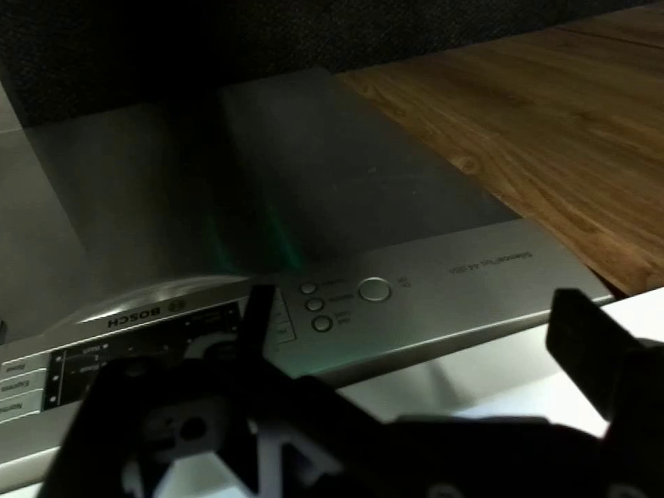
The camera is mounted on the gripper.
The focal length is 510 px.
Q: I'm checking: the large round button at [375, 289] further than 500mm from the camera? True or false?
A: False
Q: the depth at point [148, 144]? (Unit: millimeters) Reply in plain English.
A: Point [148, 144] sits about 665mm away.
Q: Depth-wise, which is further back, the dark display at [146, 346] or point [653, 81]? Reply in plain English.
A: The farther one is point [653, 81].
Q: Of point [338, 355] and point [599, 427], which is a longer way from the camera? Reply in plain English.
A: It would be point [338, 355].
